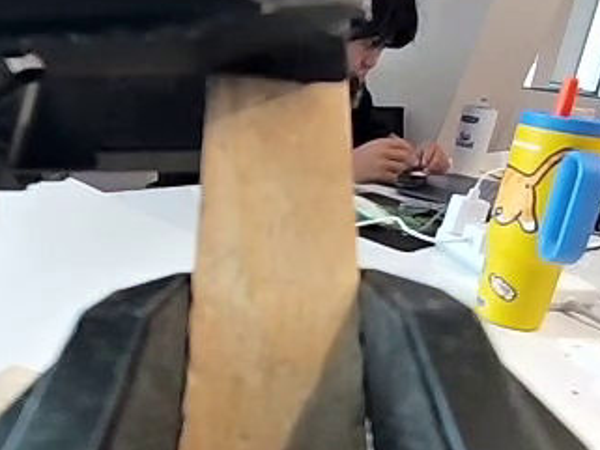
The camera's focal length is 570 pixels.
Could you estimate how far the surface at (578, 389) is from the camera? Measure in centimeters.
Its depth is about 48.3 centimeters.
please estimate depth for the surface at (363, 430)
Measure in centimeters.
It's 8.1 centimeters away.
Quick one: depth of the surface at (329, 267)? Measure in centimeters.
Depth: 9.1 centimeters.
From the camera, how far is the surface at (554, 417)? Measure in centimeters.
Close to 6.1 centimeters.
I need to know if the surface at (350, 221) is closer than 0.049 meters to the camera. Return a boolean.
false
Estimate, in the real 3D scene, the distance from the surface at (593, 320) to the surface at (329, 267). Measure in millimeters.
That's roughly 652 millimeters.
